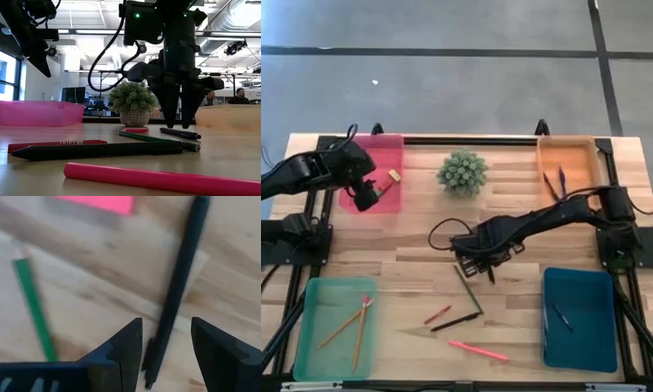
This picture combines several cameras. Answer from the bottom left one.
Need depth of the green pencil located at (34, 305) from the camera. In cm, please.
Roughly 12.1 cm
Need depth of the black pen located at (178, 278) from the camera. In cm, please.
Roughly 11.0 cm
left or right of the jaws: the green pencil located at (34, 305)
Left
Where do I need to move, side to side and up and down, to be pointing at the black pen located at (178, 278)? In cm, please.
0.6 cm right, then 2.7 cm up
